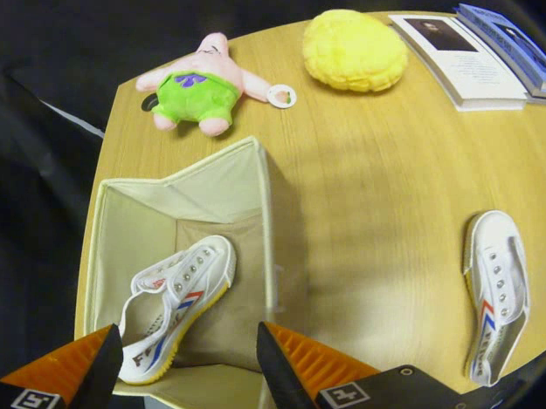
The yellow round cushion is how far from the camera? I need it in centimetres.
Somewhere near 33.3 centimeters.
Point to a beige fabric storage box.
<178, 193>
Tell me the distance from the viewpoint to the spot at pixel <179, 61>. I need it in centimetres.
Depth: 41.8 centimeters.
